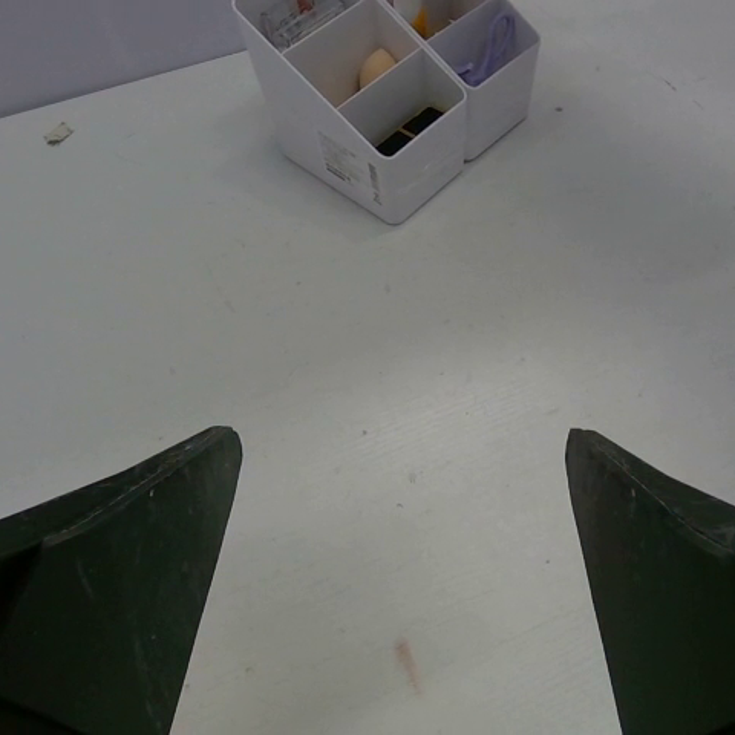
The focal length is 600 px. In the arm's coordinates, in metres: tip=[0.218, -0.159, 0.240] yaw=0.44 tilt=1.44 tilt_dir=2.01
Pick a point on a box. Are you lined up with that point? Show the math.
Box: at (333, 123)
Spot straight below the gripper: (418, 610)
Error right in the image ≈ -0.062 m
Error up in the image ≈ 0.314 m
Image right, in the arm's axes = (cos(yaw), sin(yaw)) = (cos(0.44), sin(0.44)) = (0.905, 0.426)
Image up, in the arm's axes = (-sin(yaw), cos(yaw)) = (-0.426, 0.905)
Move = error right * image right + error up * image up = -0.062 * (0.905, 0.426) + 0.314 * (-0.426, 0.905) = (-0.190, 0.258) m
Target = tip + move = (0.218, -0.159) + (-0.190, 0.258) = (0.028, 0.099) m
Distance to move = sqrt((-0.190)^2 + 0.258^2) = 0.320 m
Lined up (within 0.02 m)? 0.320 >= 0.02, so no
